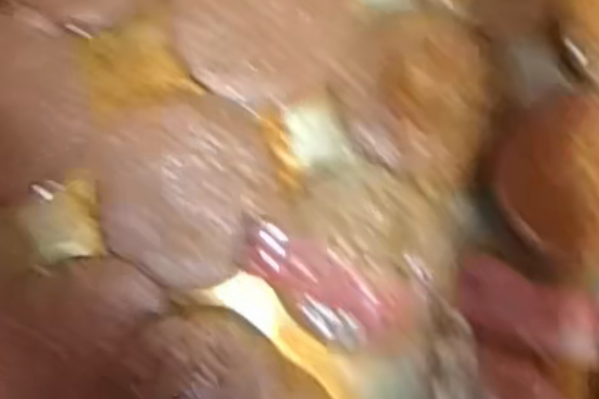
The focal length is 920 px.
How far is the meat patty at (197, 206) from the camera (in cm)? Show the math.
Opposite edges: (186, 99), (186, 295)
True span ~ 10.5 cm
Apparent span = 295 - 99 = 196 px
Distance from the camera = focal length * true span / apparent span = 920 * 10.5 / 196 = 49.3 cm
